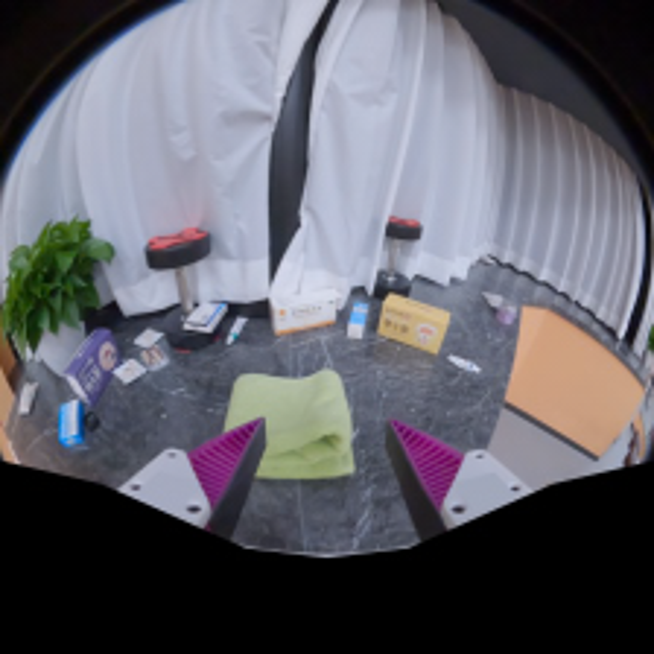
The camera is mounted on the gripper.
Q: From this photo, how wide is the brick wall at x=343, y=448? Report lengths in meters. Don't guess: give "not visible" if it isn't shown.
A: not visible
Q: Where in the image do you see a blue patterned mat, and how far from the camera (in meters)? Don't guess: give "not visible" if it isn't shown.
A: not visible
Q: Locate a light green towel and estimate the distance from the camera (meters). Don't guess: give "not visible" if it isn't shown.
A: x=293, y=421, 0.368 m
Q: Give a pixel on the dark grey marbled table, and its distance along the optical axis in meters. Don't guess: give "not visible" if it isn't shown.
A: x=439, y=386, 0.518 m
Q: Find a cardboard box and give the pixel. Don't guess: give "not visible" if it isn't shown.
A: x=416, y=322
